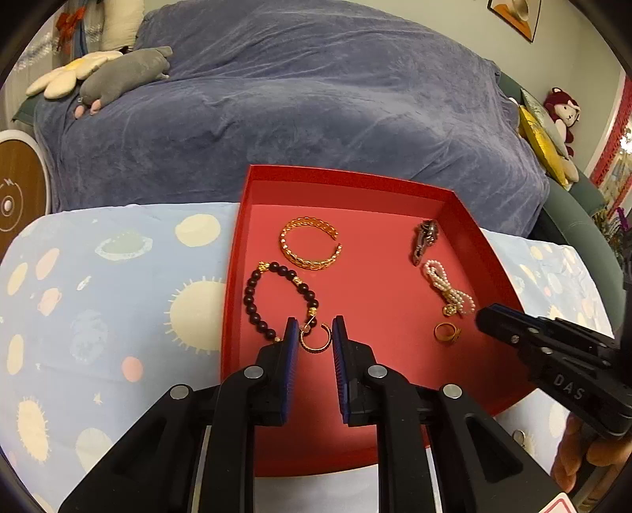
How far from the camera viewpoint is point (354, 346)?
92 millimetres

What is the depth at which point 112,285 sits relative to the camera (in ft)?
0.54

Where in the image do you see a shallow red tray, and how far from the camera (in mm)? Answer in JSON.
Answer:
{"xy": [344, 185], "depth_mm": 245}

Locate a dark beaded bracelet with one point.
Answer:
(276, 302)

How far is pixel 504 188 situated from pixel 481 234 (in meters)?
0.81

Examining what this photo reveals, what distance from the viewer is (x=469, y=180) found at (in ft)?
2.31

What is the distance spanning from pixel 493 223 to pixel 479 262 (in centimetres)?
80.7

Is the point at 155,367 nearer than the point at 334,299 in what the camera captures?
Yes

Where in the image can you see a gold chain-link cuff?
(310, 248)

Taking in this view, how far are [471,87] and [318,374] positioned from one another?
57.56 inches

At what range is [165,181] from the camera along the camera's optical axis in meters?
0.62

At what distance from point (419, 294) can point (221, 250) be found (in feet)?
0.61

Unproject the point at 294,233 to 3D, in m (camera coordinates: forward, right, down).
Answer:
(0.236, -0.022, -0.031)

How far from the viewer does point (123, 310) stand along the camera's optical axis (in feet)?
0.50

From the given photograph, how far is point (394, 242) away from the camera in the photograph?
0.25m

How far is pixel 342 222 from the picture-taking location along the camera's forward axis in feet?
0.84

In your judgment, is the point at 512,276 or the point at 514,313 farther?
the point at 512,276

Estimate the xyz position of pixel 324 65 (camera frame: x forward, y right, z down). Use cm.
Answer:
(72.7, 2.6, -78.7)

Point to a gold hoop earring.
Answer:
(315, 339)

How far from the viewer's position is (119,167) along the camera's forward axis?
1.783 ft

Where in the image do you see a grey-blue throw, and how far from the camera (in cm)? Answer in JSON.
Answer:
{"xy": [316, 98], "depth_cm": 58.0}

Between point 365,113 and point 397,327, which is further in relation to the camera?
point 365,113
